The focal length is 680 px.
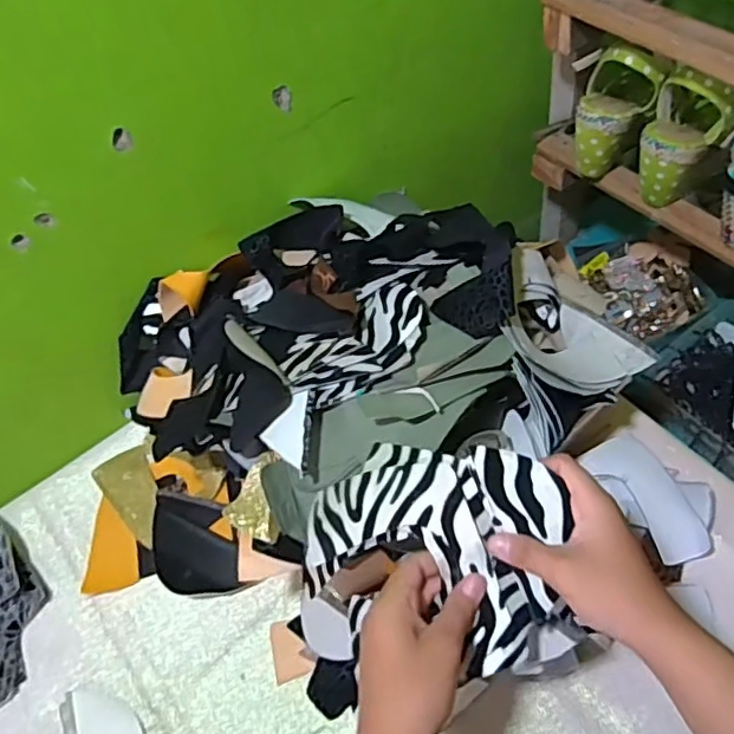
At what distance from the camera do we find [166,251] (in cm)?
66.5

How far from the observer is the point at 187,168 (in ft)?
2.049

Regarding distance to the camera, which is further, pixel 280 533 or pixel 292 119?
pixel 292 119

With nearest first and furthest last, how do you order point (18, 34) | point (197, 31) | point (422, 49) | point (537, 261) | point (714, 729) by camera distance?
point (714, 729), point (18, 34), point (197, 31), point (537, 261), point (422, 49)

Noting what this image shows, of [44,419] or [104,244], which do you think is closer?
[104,244]

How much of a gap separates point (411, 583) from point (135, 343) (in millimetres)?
402

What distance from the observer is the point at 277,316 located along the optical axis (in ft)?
2.019

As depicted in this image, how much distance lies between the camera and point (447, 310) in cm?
58.8

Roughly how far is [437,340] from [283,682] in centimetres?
31.7

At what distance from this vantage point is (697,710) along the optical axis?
382 mm

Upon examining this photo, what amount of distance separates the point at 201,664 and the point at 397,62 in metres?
0.608

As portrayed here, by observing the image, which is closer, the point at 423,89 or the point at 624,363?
the point at 624,363

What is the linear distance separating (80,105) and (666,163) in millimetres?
537

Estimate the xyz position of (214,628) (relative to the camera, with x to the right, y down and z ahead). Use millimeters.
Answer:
(-131, 229, 651)

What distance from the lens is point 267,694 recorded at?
61.2 cm

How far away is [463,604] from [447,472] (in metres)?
0.082

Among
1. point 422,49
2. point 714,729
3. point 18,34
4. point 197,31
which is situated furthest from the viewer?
point 422,49

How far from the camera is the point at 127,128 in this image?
1.872 ft

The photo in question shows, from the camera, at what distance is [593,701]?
0.564 metres

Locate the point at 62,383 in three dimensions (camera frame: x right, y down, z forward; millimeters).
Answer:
(-295, 12, 712)

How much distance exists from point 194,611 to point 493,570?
328 mm

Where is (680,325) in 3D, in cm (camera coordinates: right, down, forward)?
(41.0, -5.5, 84.0)

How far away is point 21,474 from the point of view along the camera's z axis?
75.0 cm
